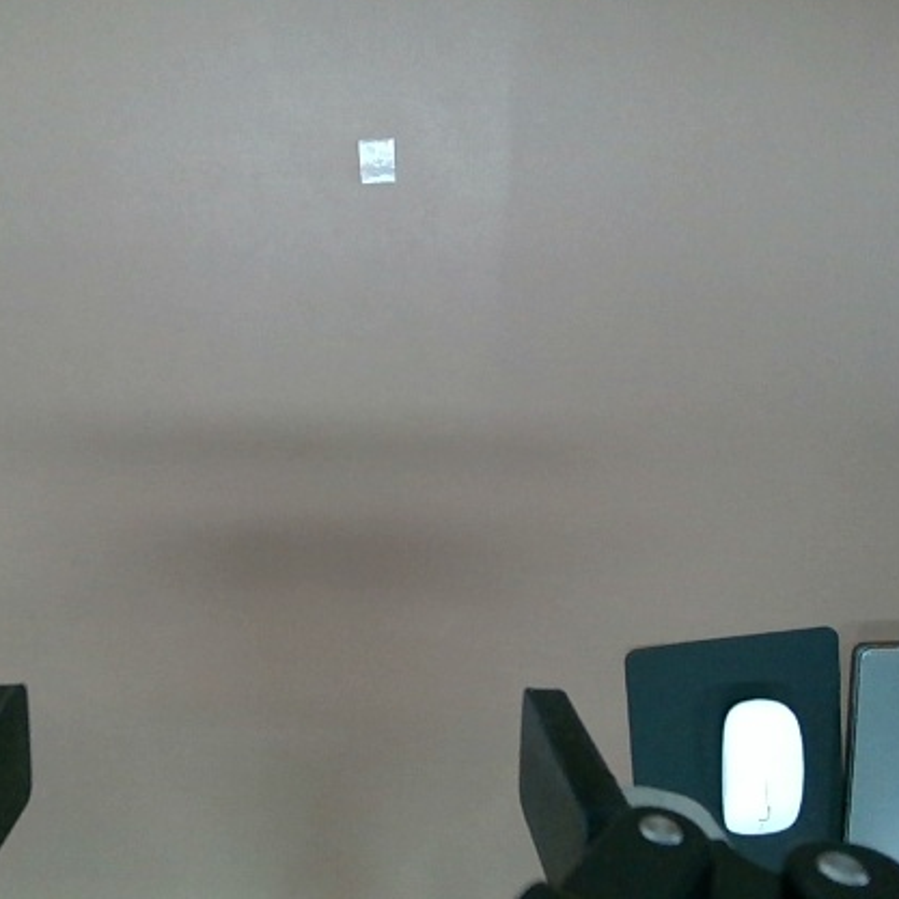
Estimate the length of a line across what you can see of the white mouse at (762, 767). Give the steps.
Real size: about 6.0 cm
Opposite edges: (723, 767), (803, 767)
Apparent size = 803 - 723 = 80 px
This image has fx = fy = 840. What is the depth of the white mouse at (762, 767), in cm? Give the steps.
Depth = focal length * real size / apparent size = 840 * 6.0 / 80 = 63.0 cm
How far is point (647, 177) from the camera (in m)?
0.577
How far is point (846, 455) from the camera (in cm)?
60.5
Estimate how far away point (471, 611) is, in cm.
63.1
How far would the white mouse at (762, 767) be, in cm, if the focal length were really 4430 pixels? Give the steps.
Depth = focal length * real size / apparent size = 4430 * 6.0 / 80 = 332.2 cm
